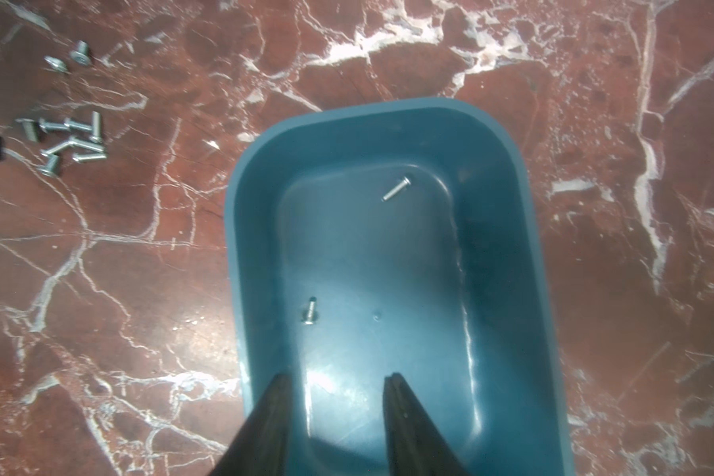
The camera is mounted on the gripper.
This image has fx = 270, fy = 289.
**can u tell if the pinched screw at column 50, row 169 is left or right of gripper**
Left

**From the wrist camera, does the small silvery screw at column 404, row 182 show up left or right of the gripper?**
Right

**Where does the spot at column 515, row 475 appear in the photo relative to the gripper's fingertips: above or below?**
Below

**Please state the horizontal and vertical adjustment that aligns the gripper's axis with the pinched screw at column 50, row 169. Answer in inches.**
Left: 8.8 inches, up: 1.5 inches

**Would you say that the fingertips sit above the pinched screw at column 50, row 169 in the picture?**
No

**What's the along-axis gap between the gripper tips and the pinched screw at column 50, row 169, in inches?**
5.6 inches

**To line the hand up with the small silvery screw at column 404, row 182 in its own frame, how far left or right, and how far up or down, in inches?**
Right: 2.0 inches, up: 1.1 inches

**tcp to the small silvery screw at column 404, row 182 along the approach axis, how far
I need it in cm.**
14.0 centimeters

